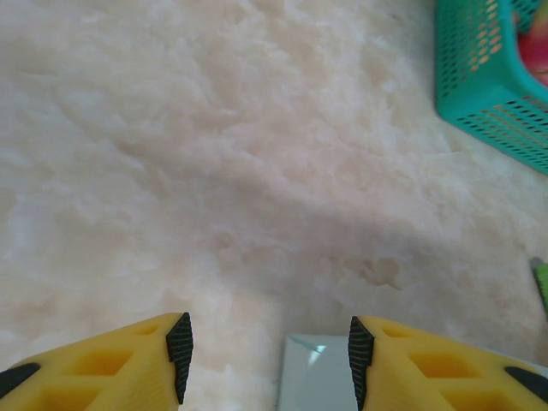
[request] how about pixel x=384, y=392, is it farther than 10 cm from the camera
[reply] no
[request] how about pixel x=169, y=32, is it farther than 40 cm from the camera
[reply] no
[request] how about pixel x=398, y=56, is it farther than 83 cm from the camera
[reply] no
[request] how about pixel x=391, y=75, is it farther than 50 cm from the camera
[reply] no
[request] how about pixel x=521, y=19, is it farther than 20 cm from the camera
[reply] yes
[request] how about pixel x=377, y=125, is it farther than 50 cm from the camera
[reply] no
